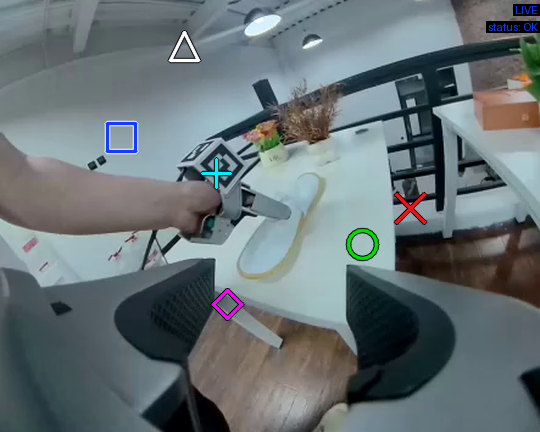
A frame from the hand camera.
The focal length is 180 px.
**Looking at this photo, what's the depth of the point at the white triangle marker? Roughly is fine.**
approximately 2279 mm

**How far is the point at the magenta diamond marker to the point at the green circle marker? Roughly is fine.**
approximately 562 mm

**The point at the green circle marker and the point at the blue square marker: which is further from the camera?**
the point at the blue square marker

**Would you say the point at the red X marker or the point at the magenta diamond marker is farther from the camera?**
the point at the red X marker

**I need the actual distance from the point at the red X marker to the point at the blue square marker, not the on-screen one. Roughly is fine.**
approximately 3181 mm

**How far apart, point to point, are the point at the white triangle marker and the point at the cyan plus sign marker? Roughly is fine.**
approximately 3802 mm

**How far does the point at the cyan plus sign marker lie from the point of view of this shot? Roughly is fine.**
approximately 277 mm

